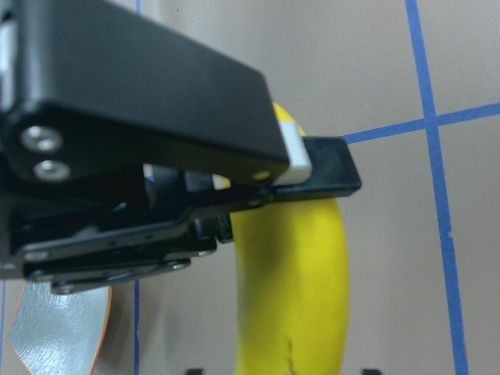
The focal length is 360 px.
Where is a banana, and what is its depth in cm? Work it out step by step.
Position in the image: (292, 266)
Edge pixels: (238, 289), (348, 286)
Span in the image = sqrt((348 - 238)^2 + (289 - 286)^2) = 110 px
Real span: about 4.5 cm
Depth = focal length * real span / span in the image = 360 * 4.5 / 110 = 14.7 cm
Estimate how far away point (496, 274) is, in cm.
29.3
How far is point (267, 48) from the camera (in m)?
0.440
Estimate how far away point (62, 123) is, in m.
0.072
